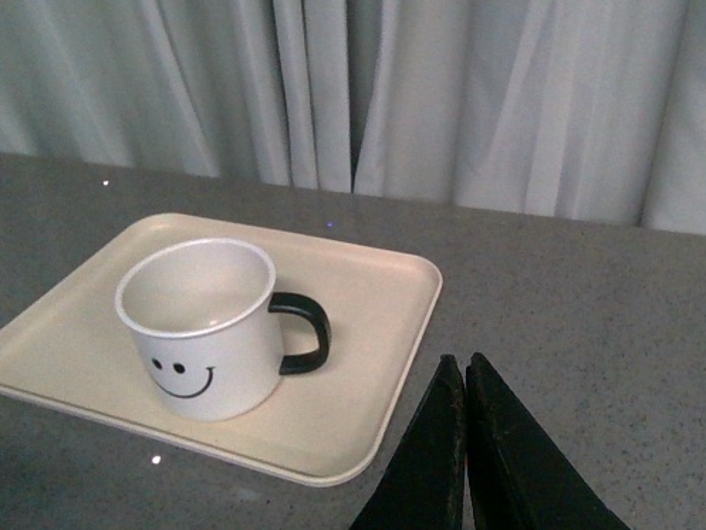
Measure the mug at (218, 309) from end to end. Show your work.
Physical size: about 11.6 cm
Opposite edges: (185, 242), (264, 398)
Size in the image = sqrt((264 - 185)^2 + (398 - 242)^2) = 175 px
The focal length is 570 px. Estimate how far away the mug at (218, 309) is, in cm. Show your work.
Distance = focal length * physical size / size in the image = 570 * 11.6 / 175 = 37.8 cm
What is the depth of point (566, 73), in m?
0.471
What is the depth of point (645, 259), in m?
0.510
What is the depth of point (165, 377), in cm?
32.8
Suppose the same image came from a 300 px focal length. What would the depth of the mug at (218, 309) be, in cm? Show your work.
Distance = focal length * physical size / size in the image = 300 * 11.6 / 175 = 19.9 cm
